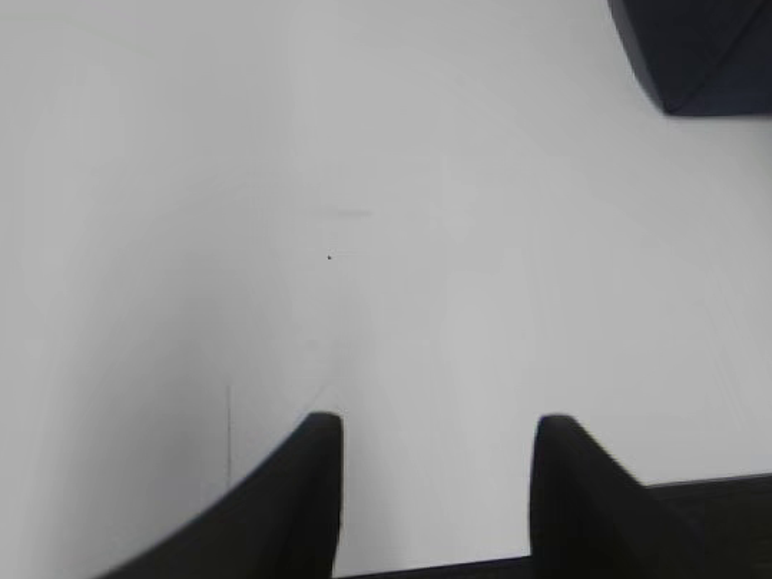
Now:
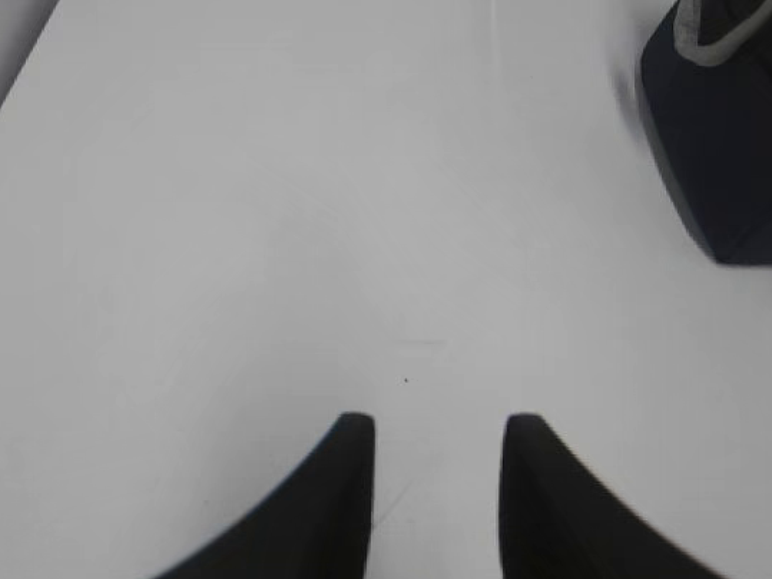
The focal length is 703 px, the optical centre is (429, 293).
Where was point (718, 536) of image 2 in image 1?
[651, 413]
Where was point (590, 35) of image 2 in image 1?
out of view
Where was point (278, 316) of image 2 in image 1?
[181, 187]
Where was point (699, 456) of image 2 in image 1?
[638, 331]
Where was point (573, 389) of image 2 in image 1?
[512, 264]
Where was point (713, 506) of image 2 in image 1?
[649, 383]
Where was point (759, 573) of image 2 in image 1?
[689, 448]
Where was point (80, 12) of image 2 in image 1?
out of view
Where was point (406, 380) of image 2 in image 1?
[331, 260]
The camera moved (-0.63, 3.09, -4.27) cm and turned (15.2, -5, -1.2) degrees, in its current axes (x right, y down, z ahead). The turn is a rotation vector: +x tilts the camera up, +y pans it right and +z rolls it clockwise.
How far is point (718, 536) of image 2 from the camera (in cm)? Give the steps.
Same point in image 1: (651, 413)
Lens distortion: small
Without the rotation = (651, 413) rotated by (-15.2, 5, 1.2) degrees = (739, 633)
Shift in y = 633 - 536 = 97 px
Pixels from centre = 633 - 293 = 340 px
Depth = (focal length * move down - pixels from centre * move ahead) / shift = (703 * 3.09 - 340 * (-4.27)) / 97 = (2172.27 - (-1451.8)) / 97 = 3624.07 / 97 = 37.4 cm
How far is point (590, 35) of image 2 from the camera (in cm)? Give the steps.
Same point in image 1: out of view, so can't triangulate
Depth ~ 66.5 cm
